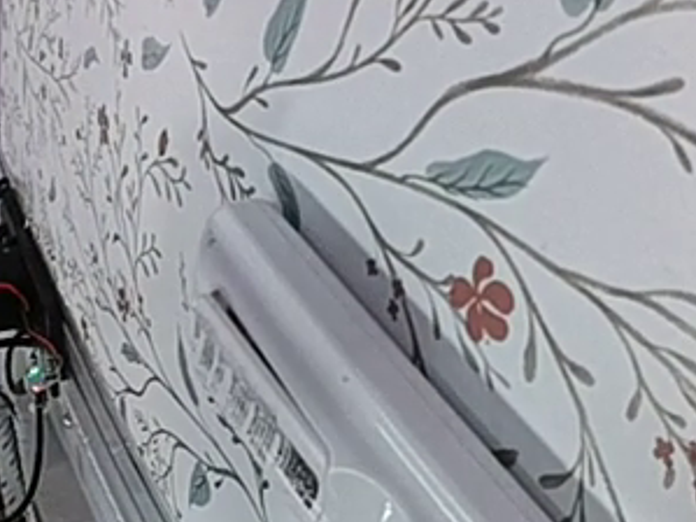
- 3D dist the surface at (175, 506) to the surface at (625, 199): 10 inches
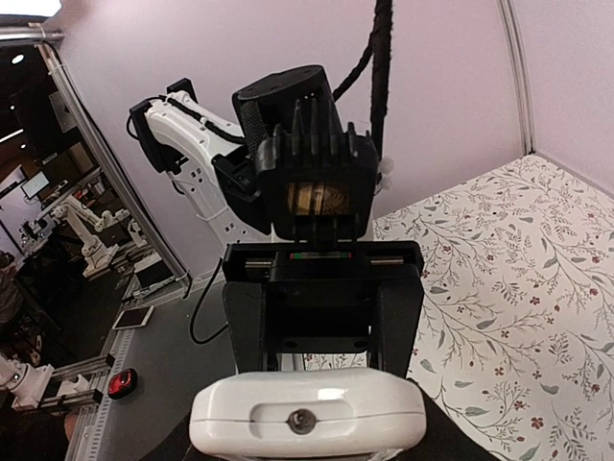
- 3D dist the surface at (265, 194) to the surface at (554, 135): 34 inches
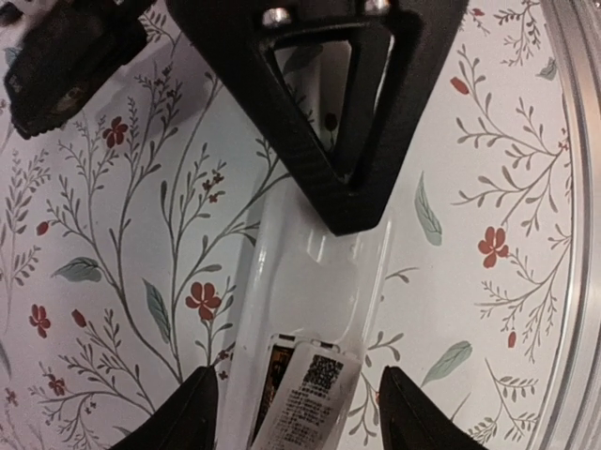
- 3D dist the surface at (504, 423) to the surface at (39, 53): 10 inches
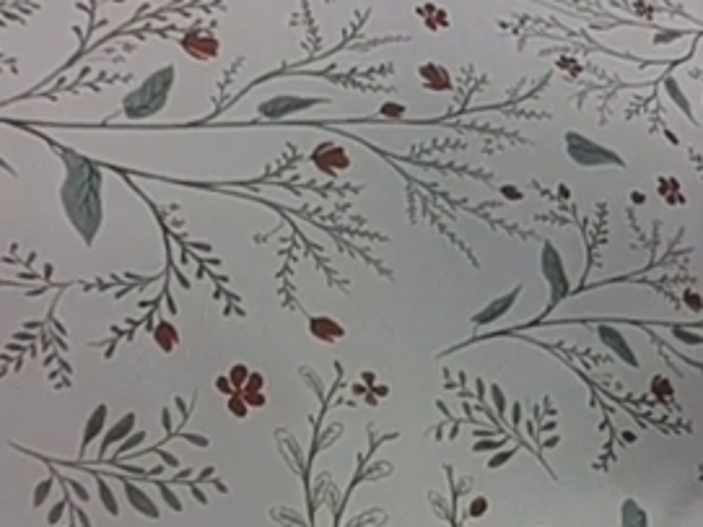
- 3D dist the surface at (571, 364) to the surface at (634, 120): 6 inches
